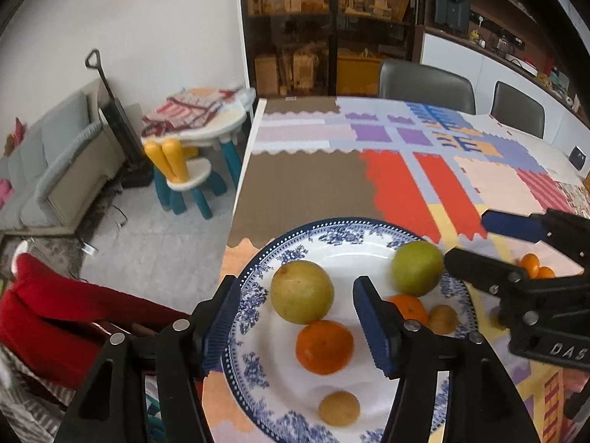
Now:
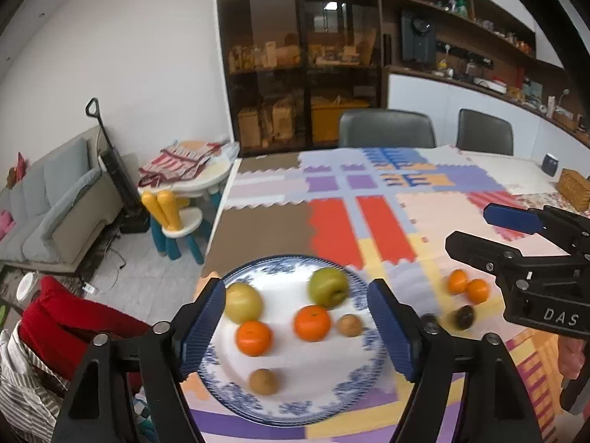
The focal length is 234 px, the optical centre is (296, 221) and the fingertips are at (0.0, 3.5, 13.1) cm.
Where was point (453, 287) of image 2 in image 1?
[530, 271]
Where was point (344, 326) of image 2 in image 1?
[438, 322]
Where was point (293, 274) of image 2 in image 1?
[362, 245]
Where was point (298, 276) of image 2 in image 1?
[369, 248]
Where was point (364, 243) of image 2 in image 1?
[435, 209]
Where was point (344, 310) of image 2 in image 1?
[435, 300]
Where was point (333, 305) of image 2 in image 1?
[424, 293]
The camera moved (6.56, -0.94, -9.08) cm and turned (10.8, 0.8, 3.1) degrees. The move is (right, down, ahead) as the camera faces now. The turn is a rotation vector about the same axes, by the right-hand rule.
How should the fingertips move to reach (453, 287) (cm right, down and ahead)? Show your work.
Match in image 1: (530, 271)
Lens distortion: too large to triangulate
Depth ≈ 24.6 cm
Right of the camera ≈ 20.5 cm
Down from the camera ≈ 8.6 cm
From the fingertips = (right, down, depth) - fingertips = (20.5, 8.6, 24.6) - (0.0, 3.5, 13.1) = (20.5, 5.1, 11.5) cm
Between the fingers? no
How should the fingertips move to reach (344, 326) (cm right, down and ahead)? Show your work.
Match in image 1: (438, 322)
Lens distortion: too large to triangulate
Depth ≈ 22.0 cm
Right of the camera ≈ 4.9 cm
Down from the camera ≈ 10.9 cm
From the fingertips = (right, down, depth) - fingertips = (4.9, 10.9, 22.0) - (0.0, 3.5, 13.1) = (4.9, 7.4, 8.9) cm
Between the fingers? no
